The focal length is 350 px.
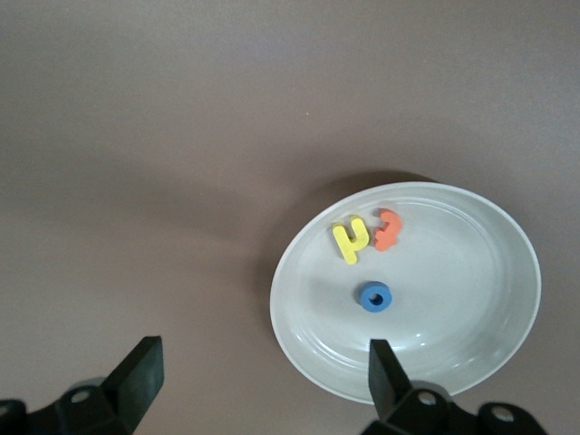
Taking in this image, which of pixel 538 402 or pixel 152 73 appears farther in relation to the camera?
pixel 538 402

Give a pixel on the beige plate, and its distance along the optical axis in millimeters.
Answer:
[471,300], 277 millimeters

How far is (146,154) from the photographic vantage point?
257 millimetres

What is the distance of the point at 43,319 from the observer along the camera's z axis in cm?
31.9

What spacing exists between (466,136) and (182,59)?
19.9cm

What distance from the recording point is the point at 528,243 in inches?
9.31

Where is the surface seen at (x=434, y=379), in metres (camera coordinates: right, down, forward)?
(0.123, 0.138, 0.300)

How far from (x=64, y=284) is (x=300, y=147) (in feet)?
0.78

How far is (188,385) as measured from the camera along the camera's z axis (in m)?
0.34

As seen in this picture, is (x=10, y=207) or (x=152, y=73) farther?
(x=10, y=207)

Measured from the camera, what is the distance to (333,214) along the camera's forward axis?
0.24 m

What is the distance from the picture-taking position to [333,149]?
24.7cm

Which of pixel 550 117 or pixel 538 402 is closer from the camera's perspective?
pixel 550 117

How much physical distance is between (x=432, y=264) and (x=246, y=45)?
0.675ft

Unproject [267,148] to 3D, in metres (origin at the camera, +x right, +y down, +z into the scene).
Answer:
(-0.017, -0.050, 0.250)

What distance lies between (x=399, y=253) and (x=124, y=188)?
0.22 metres

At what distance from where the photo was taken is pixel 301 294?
27.9cm

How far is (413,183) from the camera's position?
0.741ft
